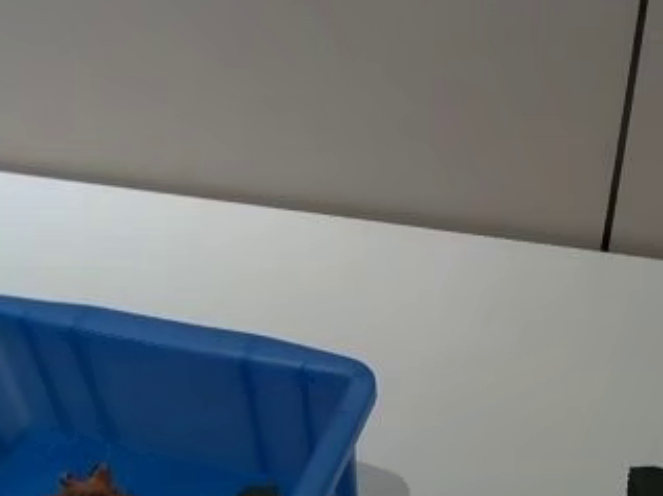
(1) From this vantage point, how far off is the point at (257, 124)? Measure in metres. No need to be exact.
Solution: 0.51m
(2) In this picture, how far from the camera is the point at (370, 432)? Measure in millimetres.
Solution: 371mm
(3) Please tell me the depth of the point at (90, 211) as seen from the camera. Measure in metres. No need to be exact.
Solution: 0.53m
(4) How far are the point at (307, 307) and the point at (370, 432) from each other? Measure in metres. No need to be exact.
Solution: 0.10m
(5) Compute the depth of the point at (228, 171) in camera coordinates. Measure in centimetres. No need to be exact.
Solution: 54cm
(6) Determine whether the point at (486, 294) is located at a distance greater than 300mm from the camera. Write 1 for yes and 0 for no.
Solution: 1
